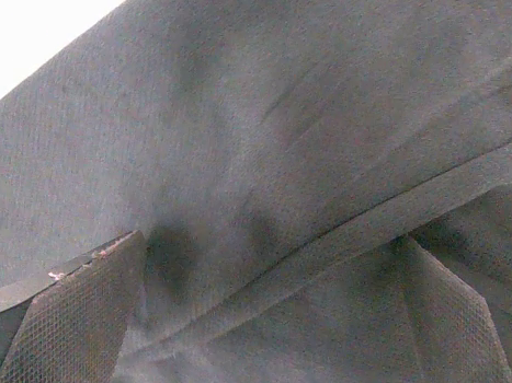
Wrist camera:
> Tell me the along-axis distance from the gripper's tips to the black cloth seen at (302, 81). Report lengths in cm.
around 3.0 centimetres
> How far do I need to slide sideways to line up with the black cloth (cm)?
right 1.1 centimetres
